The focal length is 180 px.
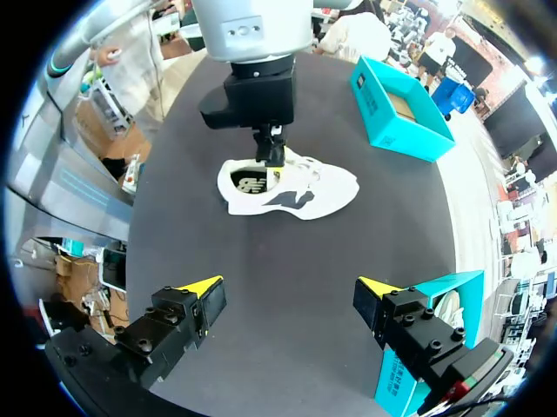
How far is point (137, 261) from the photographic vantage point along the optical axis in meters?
0.311

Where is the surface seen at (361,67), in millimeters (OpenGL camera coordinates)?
(253, 523, -462)

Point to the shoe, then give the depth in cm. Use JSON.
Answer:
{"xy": [300, 187], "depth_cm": 32.2}

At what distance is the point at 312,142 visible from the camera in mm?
454

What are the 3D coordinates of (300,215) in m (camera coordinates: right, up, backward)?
(0.021, -0.003, -0.378)

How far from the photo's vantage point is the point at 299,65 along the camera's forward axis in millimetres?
573

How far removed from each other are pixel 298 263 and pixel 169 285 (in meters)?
0.291

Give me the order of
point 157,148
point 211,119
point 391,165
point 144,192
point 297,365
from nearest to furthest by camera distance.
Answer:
point 211,119, point 297,365, point 144,192, point 157,148, point 391,165

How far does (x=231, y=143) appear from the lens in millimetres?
424

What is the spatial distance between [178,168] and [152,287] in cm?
29.4

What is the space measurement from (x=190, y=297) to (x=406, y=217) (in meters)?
0.514

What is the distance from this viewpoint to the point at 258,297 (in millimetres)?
336

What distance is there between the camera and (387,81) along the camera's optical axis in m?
0.544

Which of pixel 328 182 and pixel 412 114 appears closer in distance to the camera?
pixel 328 182

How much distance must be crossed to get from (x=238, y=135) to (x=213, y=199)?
18.2cm

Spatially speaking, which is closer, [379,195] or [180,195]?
[180,195]

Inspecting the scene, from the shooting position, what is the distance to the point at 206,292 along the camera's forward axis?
84 millimetres

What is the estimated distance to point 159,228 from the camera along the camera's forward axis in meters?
0.343
